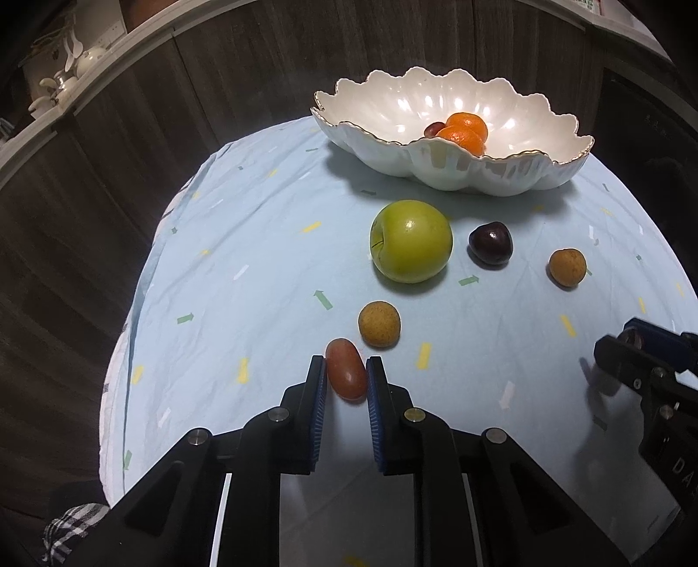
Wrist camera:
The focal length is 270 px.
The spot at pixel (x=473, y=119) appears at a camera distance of 207 mm.
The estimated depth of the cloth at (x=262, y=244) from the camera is 196 mm.
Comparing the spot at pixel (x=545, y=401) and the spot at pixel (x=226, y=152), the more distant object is the spot at pixel (x=226, y=152).
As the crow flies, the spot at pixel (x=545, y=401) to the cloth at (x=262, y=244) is 214 mm.
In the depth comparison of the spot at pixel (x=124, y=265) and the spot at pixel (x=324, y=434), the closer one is the spot at pixel (x=324, y=434).
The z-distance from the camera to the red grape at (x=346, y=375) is 109 mm.
